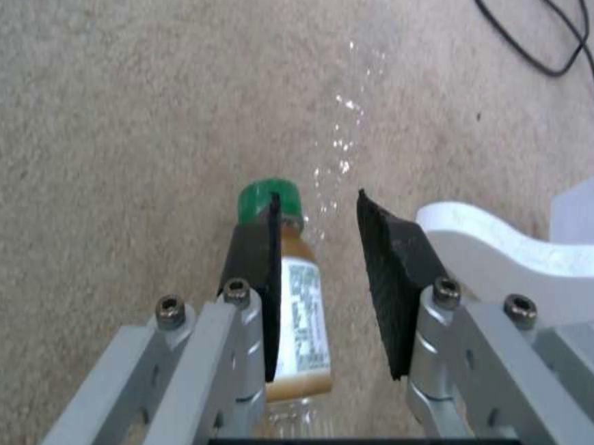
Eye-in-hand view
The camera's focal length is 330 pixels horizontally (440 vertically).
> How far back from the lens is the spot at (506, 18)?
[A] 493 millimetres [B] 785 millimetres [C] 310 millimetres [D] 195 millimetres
[A]
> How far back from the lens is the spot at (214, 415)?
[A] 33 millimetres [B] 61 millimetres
[B]
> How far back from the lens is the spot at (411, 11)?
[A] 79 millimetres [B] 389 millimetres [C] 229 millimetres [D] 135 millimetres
[B]
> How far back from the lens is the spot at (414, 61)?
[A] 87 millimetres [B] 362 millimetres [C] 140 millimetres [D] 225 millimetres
[B]
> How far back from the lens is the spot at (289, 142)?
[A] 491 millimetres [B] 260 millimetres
[B]
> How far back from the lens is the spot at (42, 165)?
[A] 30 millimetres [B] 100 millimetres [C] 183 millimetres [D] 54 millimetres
[C]
